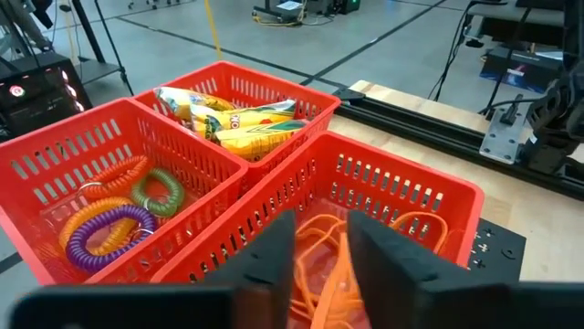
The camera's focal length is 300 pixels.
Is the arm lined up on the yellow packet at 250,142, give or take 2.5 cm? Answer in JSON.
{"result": false}

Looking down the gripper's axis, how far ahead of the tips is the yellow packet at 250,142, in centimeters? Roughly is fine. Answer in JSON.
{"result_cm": 12}

